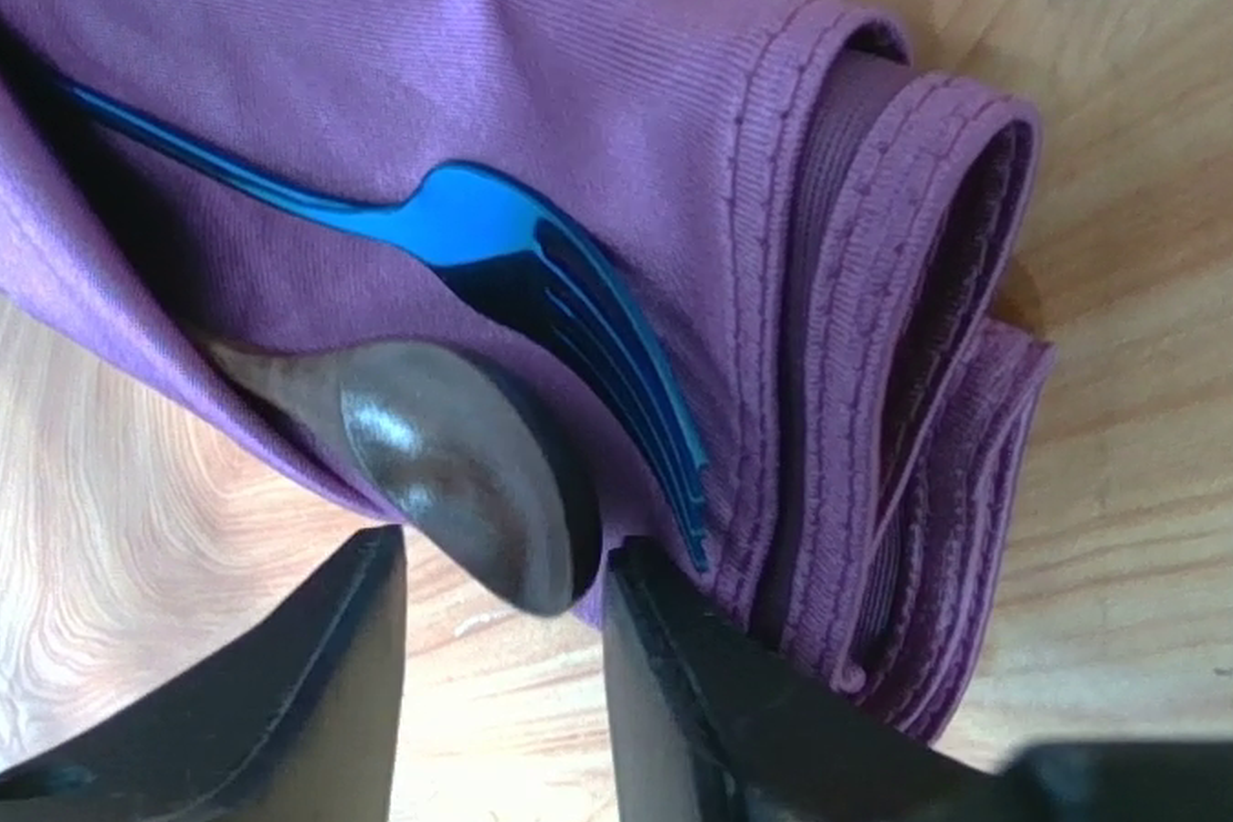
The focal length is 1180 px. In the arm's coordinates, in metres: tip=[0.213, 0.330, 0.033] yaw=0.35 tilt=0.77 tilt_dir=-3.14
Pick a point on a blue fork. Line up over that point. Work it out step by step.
Blue fork: pixel (565, 296)
Going straight down, the gripper lands at: (506, 564)
Error right in the image ≈ 0.004 m
Error up in the image ≈ 0.038 m
Image right, in the arm's axes = (cos(yaw), sin(yaw)) = (cos(0.35), sin(0.35)) = (0.939, 0.343)
Image up, in the arm's axes = (-sin(yaw), cos(yaw)) = (-0.343, 0.939)
Move = error right × image right + error up × image up = 0.004 × (0.939, 0.343) + 0.038 × (-0.343, 0.939) = (-0.009, 0.037) m
New position = tip + move = (0.213, 0.330) + (-0.009, 0.037) = (0.204, 0.367) m
Length of the move = √((-0.009)² + 0.037²) = 0.038 m
Lined up before the move (within 0.02 m)? 0.038 ≥ 0.02, so no
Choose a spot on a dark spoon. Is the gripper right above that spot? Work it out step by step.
Dark spoon: pixel (470, 474)
Going straight down, the gripper lands at: (506, 564)
Error right in the image ≈ -0.002 m
Error up in the image ≈ 0.015 m
Image right, in the arm's axes = (cos(yaw), sin(yaw)) = (cos(0.35), sin(0.35)) = (0.939, 0.343)
Image up, in the arm's axes = (-sin(yaw), cos(yaw)) = (-0.343, 0.939)
Move = error right × image right + error up × image up = -0.002 × (0.939, 0.343) + 0.015 × (-0.343, 0.939) = (-0.007, 0.013) m
New position = tip + move = (0.213, 0.330) + (-0.007, 0.013) = (0.206, 0.343) m
Length of the move = √((-0.007)² + 0.013²) = 0.015 m
Lined up (within 0.02 m)? 0.015 < 0.02, so yes
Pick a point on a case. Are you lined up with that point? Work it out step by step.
Case: pixel (455, 50)
Going straight down, the gripper lands at: (506, 564)
Error right in the image ≈ -0.011 m
Error up in the image ≈ 0.061 m
Image right, in the arm's axes = (cos(yaw), sin(yaw)) = (cos(0.35), sin(0.35)) = (0.939, 0.343)
Image up, in the arm's axes = (-sin(yaw), cos(yaw)) = (-0.343, 0.939)
Move = error right × image right + error up × image up = -0.011 × (0.939, 0.343) + 0.061 × (-0.343, 0.939) = (-0.031, 0.054) m
New position = tip + move = (0.213, 0.330) + (-0.031, 0.054) = (0.182, 0.384) m
Length of the move = √((-0.031)² + 0.054²) = 0.062 m
Lined up (within 0.02 m)? 0.062 ≥ 0.02, so no
